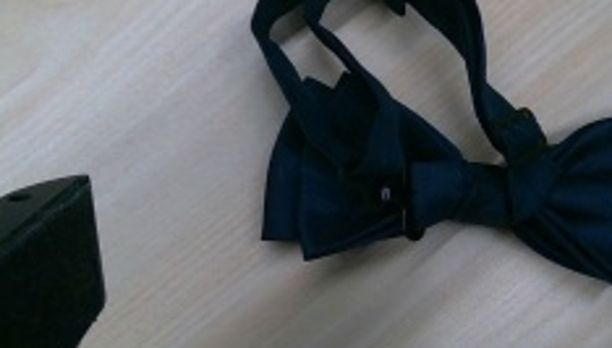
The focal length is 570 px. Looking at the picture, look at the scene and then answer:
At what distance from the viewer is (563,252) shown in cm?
15.1

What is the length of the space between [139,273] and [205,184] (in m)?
0.03

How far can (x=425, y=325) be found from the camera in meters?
0.16

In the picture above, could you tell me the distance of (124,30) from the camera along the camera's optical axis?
0.564 ft

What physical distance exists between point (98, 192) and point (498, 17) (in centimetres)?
12.9

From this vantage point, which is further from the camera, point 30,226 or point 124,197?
point 124,197

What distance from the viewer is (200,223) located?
0.533 feet

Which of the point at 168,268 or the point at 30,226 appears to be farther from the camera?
the point at 168,268

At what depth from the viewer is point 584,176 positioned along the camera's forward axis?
15.4 cm

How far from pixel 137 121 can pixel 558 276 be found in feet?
0.43

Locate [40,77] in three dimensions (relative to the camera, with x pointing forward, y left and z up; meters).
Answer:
(0.170, 0.077, 0.028)

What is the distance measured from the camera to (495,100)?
0.15 m

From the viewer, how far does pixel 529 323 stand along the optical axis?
157 mm

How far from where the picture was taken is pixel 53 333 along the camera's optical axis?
0.08 metres

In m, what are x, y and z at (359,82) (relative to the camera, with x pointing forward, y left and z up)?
(0.158, -0.015, 0.025)

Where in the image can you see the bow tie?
(466,176)
